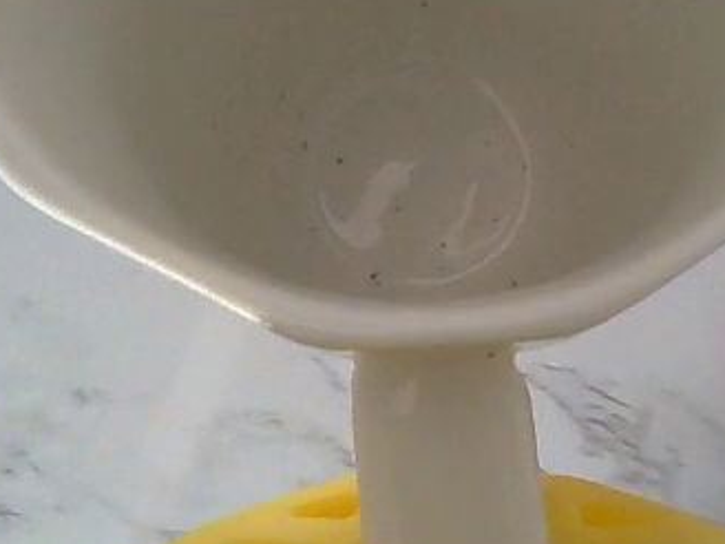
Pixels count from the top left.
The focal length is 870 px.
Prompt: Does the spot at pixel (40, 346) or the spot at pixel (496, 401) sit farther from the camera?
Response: spot at pixel (40, 346)

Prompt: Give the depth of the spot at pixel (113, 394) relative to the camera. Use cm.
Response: 23.6

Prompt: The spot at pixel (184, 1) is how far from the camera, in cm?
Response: 10.5

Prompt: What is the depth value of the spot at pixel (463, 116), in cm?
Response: 13.2

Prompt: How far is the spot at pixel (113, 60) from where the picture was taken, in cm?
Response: 9.5

